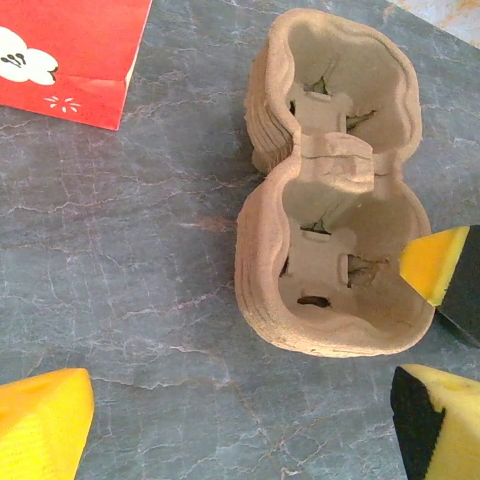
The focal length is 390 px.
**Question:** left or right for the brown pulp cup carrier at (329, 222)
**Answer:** right

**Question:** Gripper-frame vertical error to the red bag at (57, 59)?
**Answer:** 6.9 centimetres up

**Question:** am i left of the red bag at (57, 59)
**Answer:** no

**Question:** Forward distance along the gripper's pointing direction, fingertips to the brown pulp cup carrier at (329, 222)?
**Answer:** 16.2 centimetres

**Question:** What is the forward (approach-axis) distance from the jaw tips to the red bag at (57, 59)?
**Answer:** 14.0 centimetres

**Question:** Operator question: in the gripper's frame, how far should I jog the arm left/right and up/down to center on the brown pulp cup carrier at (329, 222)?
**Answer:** 5.7 centimetres to the right and 2.6 centimetres down

